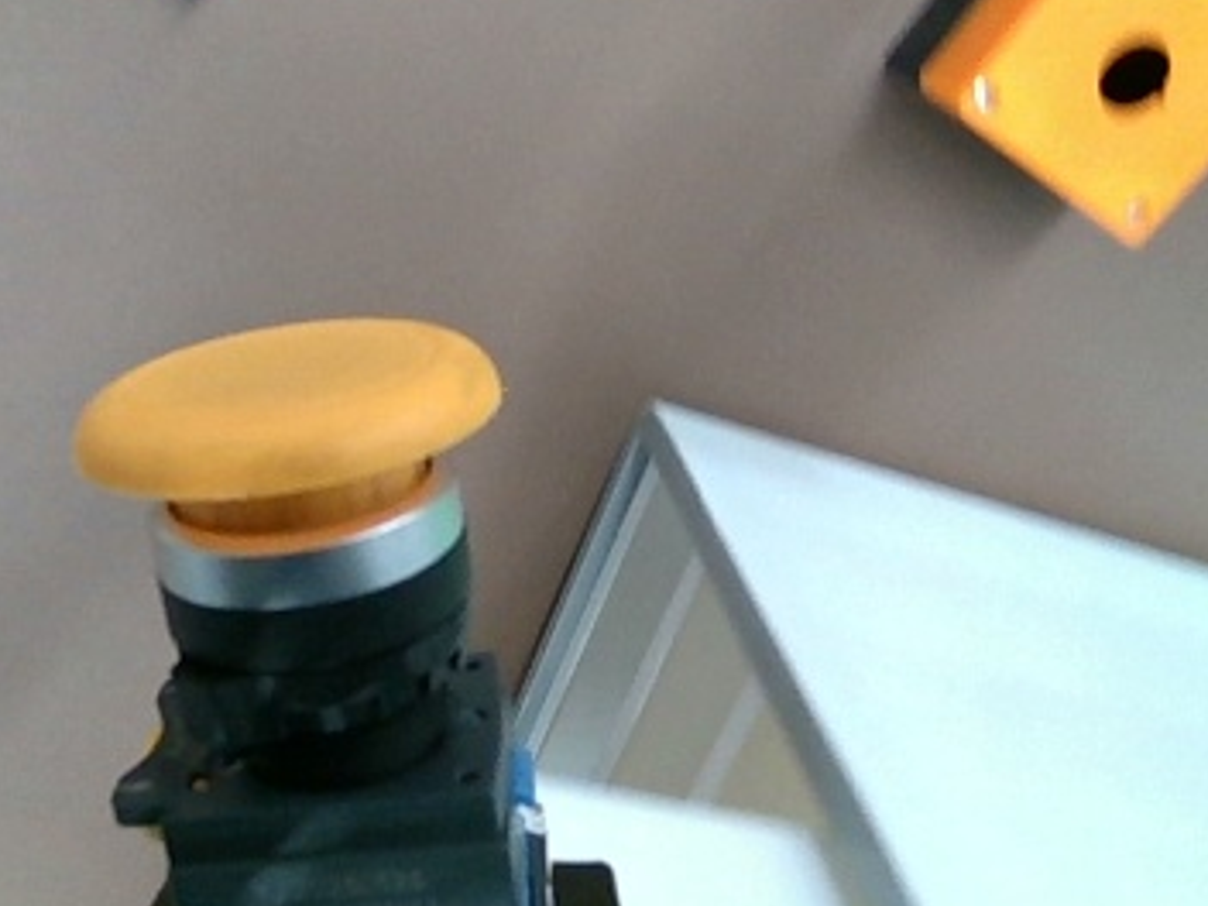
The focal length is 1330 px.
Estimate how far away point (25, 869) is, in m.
0.57
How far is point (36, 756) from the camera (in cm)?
54.0
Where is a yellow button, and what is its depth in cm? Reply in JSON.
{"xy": [303, 406], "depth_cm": 12.0}
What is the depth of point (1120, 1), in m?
0.37
